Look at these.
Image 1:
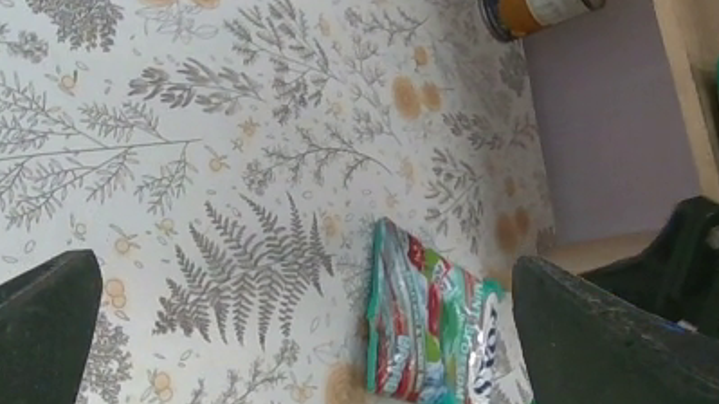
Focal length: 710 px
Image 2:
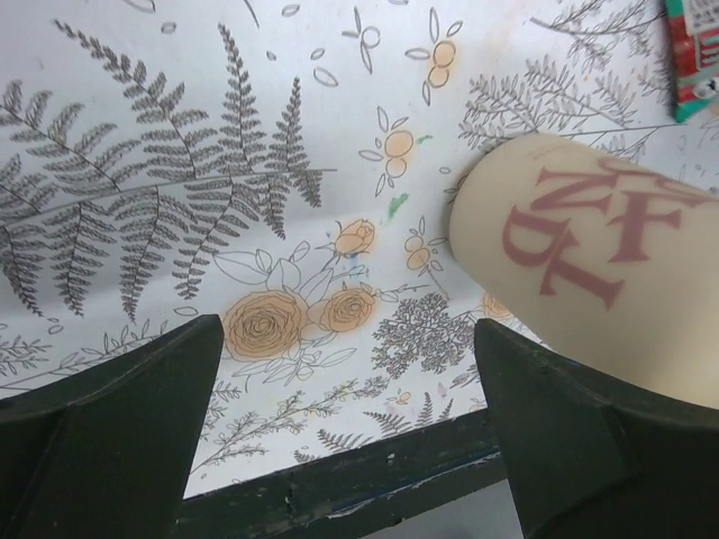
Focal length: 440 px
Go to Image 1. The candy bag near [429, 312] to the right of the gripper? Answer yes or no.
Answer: yes
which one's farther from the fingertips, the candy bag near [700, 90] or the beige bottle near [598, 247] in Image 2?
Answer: candy bag
